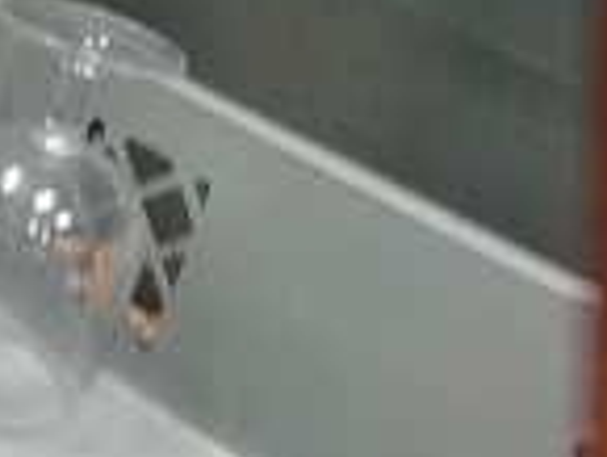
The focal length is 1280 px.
What distance separates the surface at (x=232, y=266) from the camera?
Looks like 464 millimeters.
What distance separates the surface at (x=558, y=383) from the camera?
Looks like 417 millimeters.
What distance separates the surface at (x=475, y=417) from the camera?
Looks like 431 millimeters.
What distance separates the surface at (x=366, y=438) from the camera?
Looks like 449 millimeters.
What distance separates the surface at (x=307, y=295) from the camera?
Looks like 452 millimeters.
What distance separates the surface at (x=286, y=433) from the camera?
Looks like 462 millimeters.
